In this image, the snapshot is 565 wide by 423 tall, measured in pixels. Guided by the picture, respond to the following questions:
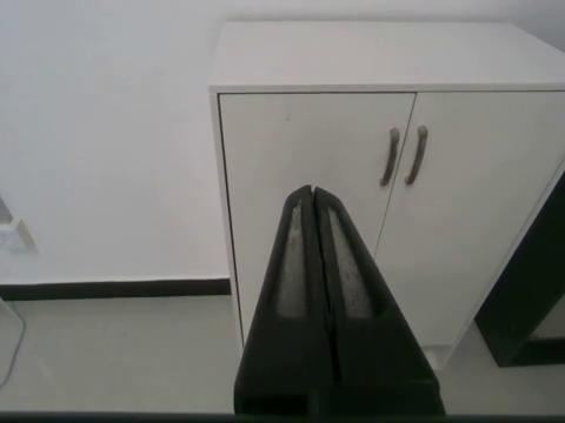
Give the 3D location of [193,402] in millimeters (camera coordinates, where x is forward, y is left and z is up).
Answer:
(1055, 246, -529)

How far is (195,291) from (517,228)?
947 millimetres

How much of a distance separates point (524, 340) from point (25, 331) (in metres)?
1.448

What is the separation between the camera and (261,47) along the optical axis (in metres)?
0.635

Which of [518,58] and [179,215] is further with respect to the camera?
[179,215]

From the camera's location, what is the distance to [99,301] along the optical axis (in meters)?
1.261

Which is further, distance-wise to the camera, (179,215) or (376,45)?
(179,215)

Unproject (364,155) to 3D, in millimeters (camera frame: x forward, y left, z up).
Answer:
(609, -129, 88)

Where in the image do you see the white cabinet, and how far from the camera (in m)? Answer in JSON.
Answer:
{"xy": [400, 201], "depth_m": 0.679}

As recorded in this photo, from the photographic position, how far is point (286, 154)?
23.37 inches

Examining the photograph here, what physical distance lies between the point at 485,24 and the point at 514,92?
12.37 inches

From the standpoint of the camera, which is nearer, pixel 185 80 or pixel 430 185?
pixel 430 185

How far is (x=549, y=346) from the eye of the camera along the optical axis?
1.089 metres

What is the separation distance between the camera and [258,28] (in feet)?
2.361

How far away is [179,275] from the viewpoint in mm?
1243

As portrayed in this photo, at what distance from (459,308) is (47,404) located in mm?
1084

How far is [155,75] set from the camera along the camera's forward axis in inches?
32.31

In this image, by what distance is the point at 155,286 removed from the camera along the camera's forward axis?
4.100ft
